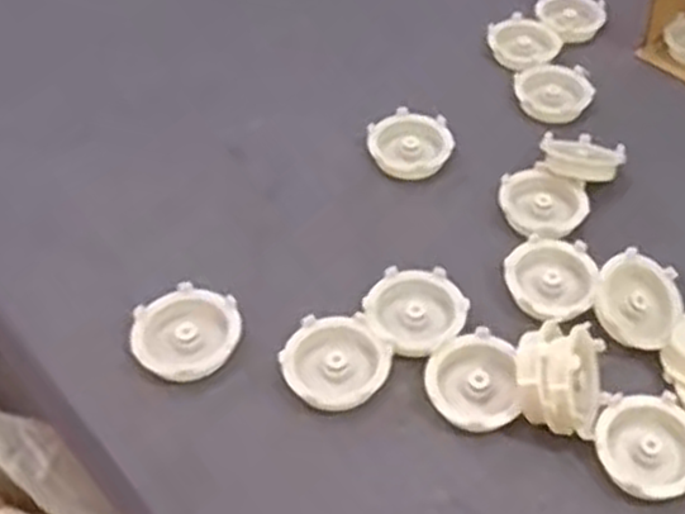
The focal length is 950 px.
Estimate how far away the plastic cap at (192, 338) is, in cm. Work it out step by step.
Edge pixels: (129, 333), (242, 332)
Physical size ≈ 6.4 cm
Size in pixels = √((242 - 129)² + (333 - 332)²) = 113 px
Depth = focal length · physical size / size in pixels = 950 · 6.4 / 113 = 53.8 cm
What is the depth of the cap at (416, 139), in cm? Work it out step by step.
Edge pixels: (366, 143), (455, 143)
Physical size ≈ 6.3 cm
Size in pixels = 455 - 366 = 89 px
Depth = focal length · physical size / size in pixels = 950 · 6.3 / 89 = 67.2 cm
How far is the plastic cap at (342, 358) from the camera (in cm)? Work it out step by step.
Edge pixels: (295, 332), (373, 395)
Physical size ≈ 5.6 cm
Size in pixels = √((373 - 295)² + (395 - 332)²) = 100 px
Depth = focal length · physical size / size in pixels = 950 · 5.6 / 100 = 53.2 cm
